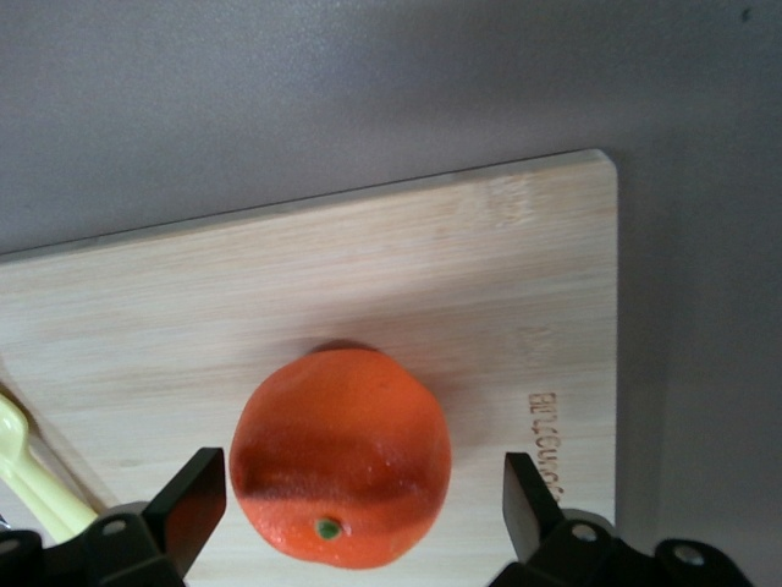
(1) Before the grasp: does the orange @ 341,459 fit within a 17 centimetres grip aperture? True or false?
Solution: true
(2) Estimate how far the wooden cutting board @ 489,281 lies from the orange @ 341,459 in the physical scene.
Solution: 7.4 centimetres or so.
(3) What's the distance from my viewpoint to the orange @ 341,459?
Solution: It's 13.5 centimetres away.
